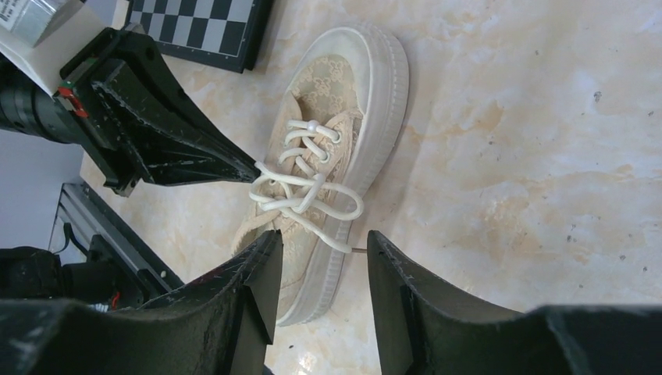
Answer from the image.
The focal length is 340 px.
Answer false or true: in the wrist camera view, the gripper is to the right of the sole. False
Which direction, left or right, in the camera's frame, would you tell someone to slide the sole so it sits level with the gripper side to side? Left
